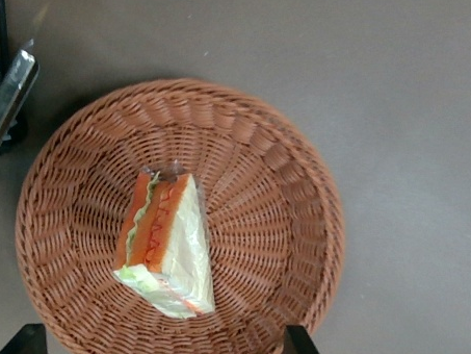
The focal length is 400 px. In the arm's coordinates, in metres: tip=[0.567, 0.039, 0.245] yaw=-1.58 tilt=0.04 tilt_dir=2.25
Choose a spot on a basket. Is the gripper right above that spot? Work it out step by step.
Basket: at (253, 233)
Spot straight below the gripper: (188, 229)
Error right in the image ~ 0.059 m
Error up in the image ~ -0.022 m
Image right, in the arm's axes = (cos(yaw), sin(yaw)) = (cos(-1.58), sin(-1.58)) = (-0.009, -1.000)
Image up, in the arm's axes = (-sin(yaw), cos(yaw)) = (1.000, -0.009)
Move = error right * image right + error up * image up = 0.059 * (-0.009, -1.000) + (-0.022) * (1.000, -0.009) = (-0.023, -0.059) m
New position = tip + move = (0.567, 0.039) + (-0.023, -0.059) = (0.544, -0.020) m
Distance to move = sqrt((-0.023)**2 + (-0.059)**2) = 0.063 m
Lined up (within 0.02 m)? 0.063 >= 0.02, so no
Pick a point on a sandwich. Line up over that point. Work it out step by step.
Sandwich: at (163, 246)
Spot straight below the gripper: (188, 229)
Error right in the image ~ -0.016 m
Error up in the image ~ -0.003 m
Image right, in the arm's axes = (cos(yaw), sin(yaw)) = (cos(-1.58), sin(-1.58)) = (-0.009, -1.000)
Image up, in the arm's axes = (-sin(yaw), cos(yaw)) = (1.000, -0.009)
Move = error right * image right + error up * image up = -0.016 * (-0.009, -1.000) + (-0.003) * (1.000, -0.009) = (-0.003, 0.016) m
New position = tip + move = (0.567, 0.039) + (-0.003, 0.016) = (0.564, 0.055) m
Distance to move = sqrt((-0.003)**2 + 0.016**2) = 0.016 m
Lined up to begin with (within 0.02 m)? 0.016 < 0.02, so yes
